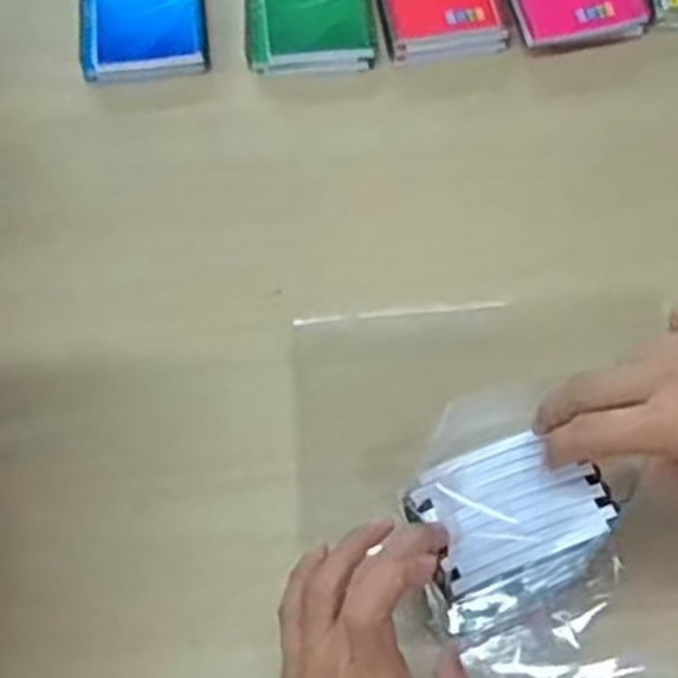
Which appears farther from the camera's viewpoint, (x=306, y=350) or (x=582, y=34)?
(x=582, y=34)

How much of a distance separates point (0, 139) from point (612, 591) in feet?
1.81

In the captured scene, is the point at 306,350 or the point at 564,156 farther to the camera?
the point at 564,156

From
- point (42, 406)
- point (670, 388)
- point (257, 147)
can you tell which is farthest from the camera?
point (257, 147)

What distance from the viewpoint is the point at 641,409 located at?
0.39 metres

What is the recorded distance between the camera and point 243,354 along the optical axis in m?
0.67

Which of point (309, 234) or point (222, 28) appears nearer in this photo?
point (309, 234)

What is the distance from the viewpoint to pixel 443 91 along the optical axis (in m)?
0.76

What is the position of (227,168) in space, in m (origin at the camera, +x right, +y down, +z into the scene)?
(-0.082, -0.127, 0.734)

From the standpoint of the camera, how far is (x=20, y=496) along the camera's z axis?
64.1 cm

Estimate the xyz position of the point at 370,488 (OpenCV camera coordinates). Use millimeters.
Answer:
(21, 96, 630)

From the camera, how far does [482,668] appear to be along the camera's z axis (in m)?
0.55

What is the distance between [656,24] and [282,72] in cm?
30.5

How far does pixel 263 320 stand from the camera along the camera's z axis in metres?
0.67

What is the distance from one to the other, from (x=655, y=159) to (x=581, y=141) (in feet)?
0.19

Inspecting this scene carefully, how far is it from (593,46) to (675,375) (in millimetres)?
466

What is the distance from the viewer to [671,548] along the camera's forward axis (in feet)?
1.90

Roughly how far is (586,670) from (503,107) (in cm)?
42.3

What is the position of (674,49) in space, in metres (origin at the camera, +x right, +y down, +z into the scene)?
(0.271, -0.235, 0.765)

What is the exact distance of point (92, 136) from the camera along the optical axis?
760 mm

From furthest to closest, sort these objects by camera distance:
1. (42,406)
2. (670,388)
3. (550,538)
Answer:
(42,406)
(550,538)
(670,388)

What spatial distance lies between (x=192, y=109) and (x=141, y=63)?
60 mm

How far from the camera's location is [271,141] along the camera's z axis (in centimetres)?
74.6
